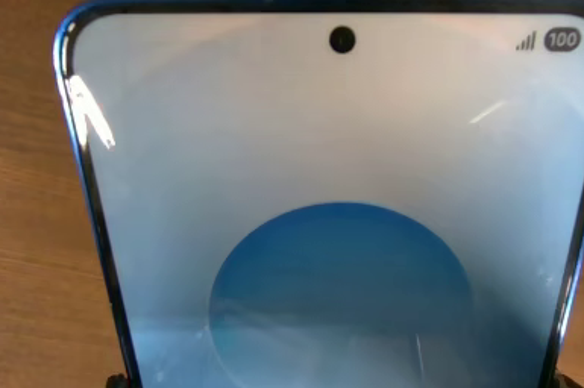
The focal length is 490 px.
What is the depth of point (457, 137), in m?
0.07
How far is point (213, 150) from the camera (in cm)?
7.2
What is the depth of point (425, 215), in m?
0.08
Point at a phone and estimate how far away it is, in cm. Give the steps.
Location: (340, 146)
Edge pixels: (99, 249), (583, 249)
Size in the image = 583 - 99 = 484 px
Physical size ≈ 7.6 cm
Depth = focal length × physical size / size in the image = 490 × 7.6 / 484 = 7.7 cm
